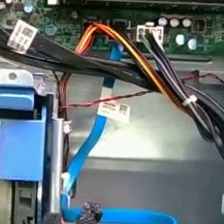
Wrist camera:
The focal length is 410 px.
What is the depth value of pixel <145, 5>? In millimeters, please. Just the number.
292
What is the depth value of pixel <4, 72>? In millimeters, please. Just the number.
168
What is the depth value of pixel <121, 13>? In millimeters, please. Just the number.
303
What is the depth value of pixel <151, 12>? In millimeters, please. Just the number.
306
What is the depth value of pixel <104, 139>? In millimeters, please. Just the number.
342
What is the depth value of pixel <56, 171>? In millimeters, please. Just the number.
190
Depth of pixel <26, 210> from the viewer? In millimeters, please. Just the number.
184
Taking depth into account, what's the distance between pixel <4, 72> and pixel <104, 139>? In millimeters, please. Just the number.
182
